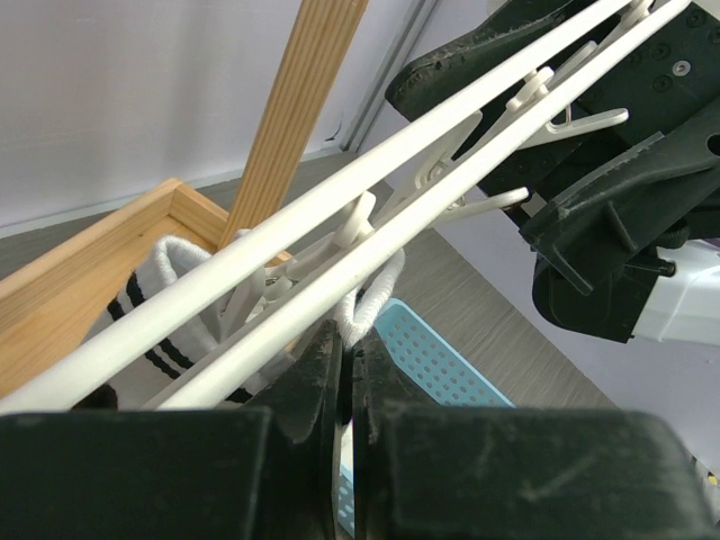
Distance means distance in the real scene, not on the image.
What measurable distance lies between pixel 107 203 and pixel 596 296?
1.825 ft

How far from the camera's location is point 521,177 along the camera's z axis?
0.20 m

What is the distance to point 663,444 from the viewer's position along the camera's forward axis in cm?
3.3

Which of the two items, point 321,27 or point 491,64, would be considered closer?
point 491,64

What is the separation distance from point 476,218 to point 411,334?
1.068 ft

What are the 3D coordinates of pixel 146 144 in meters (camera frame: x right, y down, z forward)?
(-0.256, -0.150, 0.578)

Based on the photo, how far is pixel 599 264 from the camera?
18.1 centimetres

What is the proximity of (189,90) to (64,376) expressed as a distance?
0.56m

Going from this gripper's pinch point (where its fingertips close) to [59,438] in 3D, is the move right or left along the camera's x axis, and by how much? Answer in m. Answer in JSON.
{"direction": "left", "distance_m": 0.016}

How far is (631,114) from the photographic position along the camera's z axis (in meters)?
0.18

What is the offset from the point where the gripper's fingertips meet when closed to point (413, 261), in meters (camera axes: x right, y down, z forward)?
(0.089, -0.032, 0.620)

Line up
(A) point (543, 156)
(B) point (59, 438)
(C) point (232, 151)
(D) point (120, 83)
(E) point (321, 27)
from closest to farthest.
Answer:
(B) point (59, 438), (A) point (543, 156), (E) point (321, 27), (D) point (120, 83), (C) point (232, 151)

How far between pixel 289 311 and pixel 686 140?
0.453ft

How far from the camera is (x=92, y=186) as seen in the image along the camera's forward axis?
0.57 m

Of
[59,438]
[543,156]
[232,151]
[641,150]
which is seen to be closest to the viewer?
[59,438]

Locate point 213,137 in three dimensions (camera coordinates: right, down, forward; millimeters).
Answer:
(-199, -179, 655)

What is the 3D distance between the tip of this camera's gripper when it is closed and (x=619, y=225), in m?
0.11

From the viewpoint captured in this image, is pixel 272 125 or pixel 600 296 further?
pixel 272 125

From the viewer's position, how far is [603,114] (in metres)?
0.19

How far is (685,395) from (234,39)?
0.79m

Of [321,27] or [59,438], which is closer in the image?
[59,438]

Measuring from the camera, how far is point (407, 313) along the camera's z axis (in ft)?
1.84

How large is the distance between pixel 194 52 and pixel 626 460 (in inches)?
23.53

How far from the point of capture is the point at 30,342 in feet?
1.41

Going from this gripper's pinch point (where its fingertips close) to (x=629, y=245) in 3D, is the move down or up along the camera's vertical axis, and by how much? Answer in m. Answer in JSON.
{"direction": "up", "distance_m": 0.028}

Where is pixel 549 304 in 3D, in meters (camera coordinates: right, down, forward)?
(0.114, 0.021, 0.294)

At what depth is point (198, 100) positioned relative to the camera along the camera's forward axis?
0.59 m
